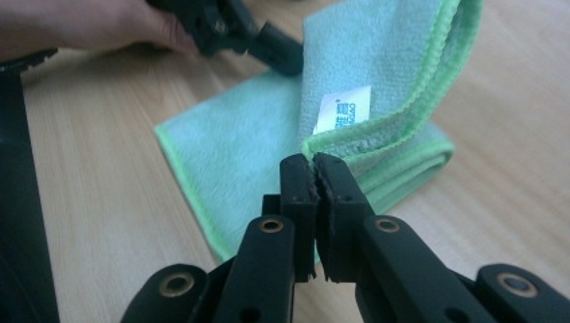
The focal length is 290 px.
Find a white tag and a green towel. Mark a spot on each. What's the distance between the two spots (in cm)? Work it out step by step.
White tag: at (344, 106), depth ~ 14.4 cm
Green towel: at (225, 171), depth ~ 17.8 cm
Difference in the image plane ~ 7.4 cm
Depth difference = 17.8 - 14.4 = 3.4 cm
Straight-line distance = sqrt(difference in the image plane**2 + depth difference**2) = sqrt(7.4**2 + 3.4**2) = 8.1 cm
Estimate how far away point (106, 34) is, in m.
0.193
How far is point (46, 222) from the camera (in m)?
0.181
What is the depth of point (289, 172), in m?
0.091
